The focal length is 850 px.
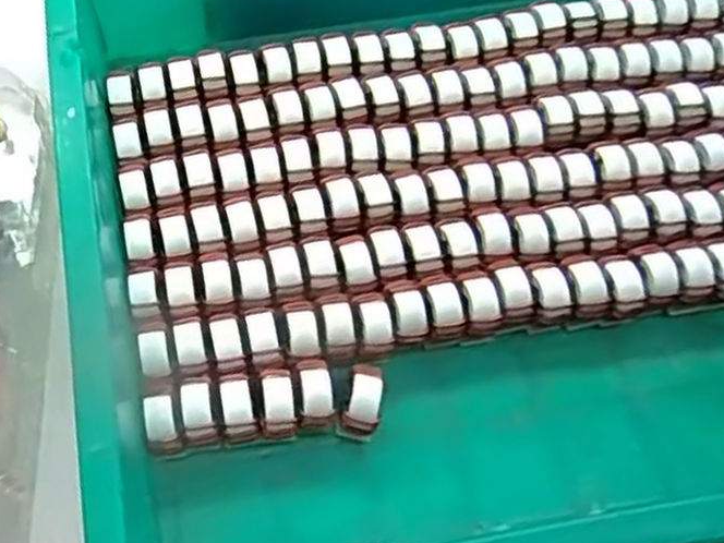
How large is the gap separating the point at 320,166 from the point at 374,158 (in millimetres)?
24

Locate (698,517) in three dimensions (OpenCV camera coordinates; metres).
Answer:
(0.100, 0.074, 0.294)

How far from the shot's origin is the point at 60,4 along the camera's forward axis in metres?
0.34

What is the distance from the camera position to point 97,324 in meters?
0.29

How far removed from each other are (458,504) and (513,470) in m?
0.03

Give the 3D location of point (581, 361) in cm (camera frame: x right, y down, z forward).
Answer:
(8.8, 3.6, 38.6)

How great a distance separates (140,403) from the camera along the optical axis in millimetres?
326

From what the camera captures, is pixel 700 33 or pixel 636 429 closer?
pixel 636 429

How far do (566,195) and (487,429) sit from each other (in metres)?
0.11

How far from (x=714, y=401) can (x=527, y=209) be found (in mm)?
107

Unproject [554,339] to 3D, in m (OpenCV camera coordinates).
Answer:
(0.078, 0.027, 0.388)

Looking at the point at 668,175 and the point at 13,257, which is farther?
the point at 668,175

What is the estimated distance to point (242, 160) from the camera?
1.234ft

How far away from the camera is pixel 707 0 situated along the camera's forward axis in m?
0.44

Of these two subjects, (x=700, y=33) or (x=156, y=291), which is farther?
(x=700, y=33)

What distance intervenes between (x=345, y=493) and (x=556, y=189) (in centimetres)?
15.9

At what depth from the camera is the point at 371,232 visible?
0.37 metres

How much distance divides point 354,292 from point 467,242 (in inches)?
2.06

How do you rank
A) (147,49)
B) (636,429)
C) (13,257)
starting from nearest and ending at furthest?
(13,257) < (636,429) < (147,49)

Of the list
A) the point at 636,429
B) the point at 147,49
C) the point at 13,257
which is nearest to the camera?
the point at 13,257

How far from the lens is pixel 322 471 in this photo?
0.36m

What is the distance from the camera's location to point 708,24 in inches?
17.41

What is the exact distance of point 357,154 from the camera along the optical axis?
0.39m
